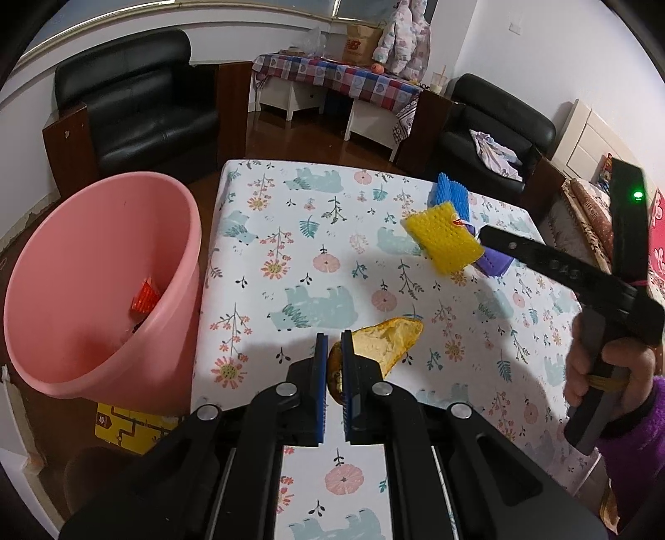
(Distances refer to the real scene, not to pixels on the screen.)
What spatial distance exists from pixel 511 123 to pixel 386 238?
5.748ft

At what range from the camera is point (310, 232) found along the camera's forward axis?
240 mm

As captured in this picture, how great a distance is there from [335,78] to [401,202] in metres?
1.506

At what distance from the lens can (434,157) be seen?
4.128 ft

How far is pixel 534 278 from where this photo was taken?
11.20 inches

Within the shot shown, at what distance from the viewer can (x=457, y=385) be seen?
17.1cm

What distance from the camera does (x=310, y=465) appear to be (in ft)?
0.395

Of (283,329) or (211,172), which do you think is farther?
(211,172)

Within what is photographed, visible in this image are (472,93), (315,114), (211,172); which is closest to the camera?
(211,172)

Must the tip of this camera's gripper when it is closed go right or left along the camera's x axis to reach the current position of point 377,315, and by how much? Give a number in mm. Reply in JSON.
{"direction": "right", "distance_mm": 35}

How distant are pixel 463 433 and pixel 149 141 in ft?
3.521

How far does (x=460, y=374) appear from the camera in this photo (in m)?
0.178

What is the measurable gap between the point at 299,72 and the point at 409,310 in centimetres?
184.6

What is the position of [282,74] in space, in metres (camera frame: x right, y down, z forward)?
(-0.371, -1.444, 1.419)

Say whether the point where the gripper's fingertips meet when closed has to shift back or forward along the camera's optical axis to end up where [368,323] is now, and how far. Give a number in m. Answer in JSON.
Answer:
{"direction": "forward", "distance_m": 0.063}

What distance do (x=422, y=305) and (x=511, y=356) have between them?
0.361 feet

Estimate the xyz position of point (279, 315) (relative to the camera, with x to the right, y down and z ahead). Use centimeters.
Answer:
(-3.9, 3.0, 18.1)

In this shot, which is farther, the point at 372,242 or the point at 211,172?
the point at 211,172

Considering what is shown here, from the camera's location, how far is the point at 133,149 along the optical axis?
0.616 metres

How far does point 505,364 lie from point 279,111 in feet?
7.377

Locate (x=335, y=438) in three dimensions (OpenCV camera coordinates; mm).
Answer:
(1, 101, 135)

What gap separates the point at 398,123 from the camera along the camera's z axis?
1.265m

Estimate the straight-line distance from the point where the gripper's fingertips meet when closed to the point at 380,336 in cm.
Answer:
2.5

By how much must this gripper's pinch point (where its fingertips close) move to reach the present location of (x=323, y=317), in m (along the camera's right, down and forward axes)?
(-0.007, -0.003, 0.058)

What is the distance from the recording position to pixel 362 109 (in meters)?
1.379

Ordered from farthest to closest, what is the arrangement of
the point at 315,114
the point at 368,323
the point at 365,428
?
the point at 315,114, the point at 368,323, the point at 365,428

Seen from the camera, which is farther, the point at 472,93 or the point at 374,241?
the point at 472,93
